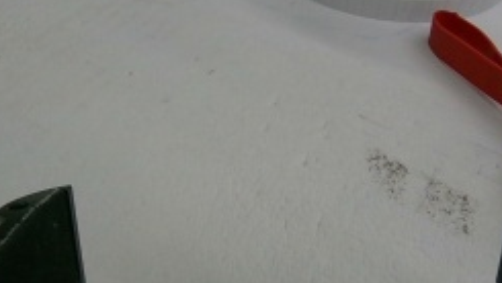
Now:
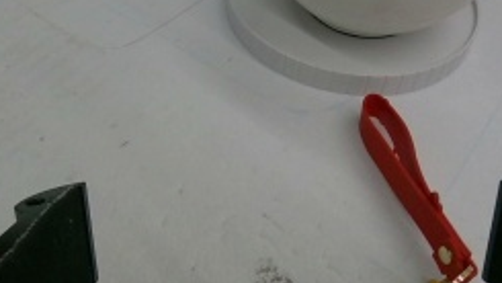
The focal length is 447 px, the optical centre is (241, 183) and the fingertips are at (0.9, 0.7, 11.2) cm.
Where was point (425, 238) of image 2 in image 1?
out of view
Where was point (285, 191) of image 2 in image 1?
[375, 97]
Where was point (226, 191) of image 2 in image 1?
[319, 101]
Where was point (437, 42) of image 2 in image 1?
out of view
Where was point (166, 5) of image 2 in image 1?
out of view
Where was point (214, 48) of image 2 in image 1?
out of view
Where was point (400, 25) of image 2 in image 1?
out of view
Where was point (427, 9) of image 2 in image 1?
out of view
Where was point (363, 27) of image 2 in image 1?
out of view
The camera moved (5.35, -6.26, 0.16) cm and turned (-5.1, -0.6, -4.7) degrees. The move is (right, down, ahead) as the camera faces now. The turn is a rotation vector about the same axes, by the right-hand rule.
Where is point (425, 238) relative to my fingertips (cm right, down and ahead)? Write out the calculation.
Same point in image 1: out of view, so can't triangulate
Estimated depth ≈ 20.4 cm
Right of the camera = (x - centre x) * depth / focal length = (425 - 241) * 20.4 / 447 = 8.4 cm
Down from the camera = (y - centre y) * depth / focal length = (238 - 183) * 20.4 / 447 = 2.5 cm
Offset = (right, down, depth) - fingertips = (8.4, 2.5, 20.4) - (0.9, 0.7, 11.2) = (7.5, 1.8, 9.2) cm
Between the fingers? no
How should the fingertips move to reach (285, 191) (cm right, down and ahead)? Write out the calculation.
Same point in image 1: (375, 97)
Lens distortion: small
Corrected for the turn = (375, 97) rotated by (5.1, 0.6, 4.7) degrees = (391, 66)
Disparity in y = 66 - 191 = -125 px
Pixels from centre = 66 - 183 = -117 px
Depth = (focal length * move down - pixels from centre * move ahead) / disparity = (447 * (-6.26) - (-117) * 0.16) / (-125) = (-2798.22 - (-18.72)) / (-125) = -2779.5 / (-125) = 22.2 cm
Right of the camera = (x - centre x) * depth / focal length = (285 - 241) * 22.2 / 447 = 2.2 cm
Down from the camera = (y - centre y) * depth / focal length = (191 - 183) * 22.2 / 447 = 0.4 cm
Offset = (right, down, depth) - fingertips = (2.2, 0.4, 22.2) - (0.9, 0.7, 11.2) = (1.3, -0.3, 11.0) cm
Between the fingers? no
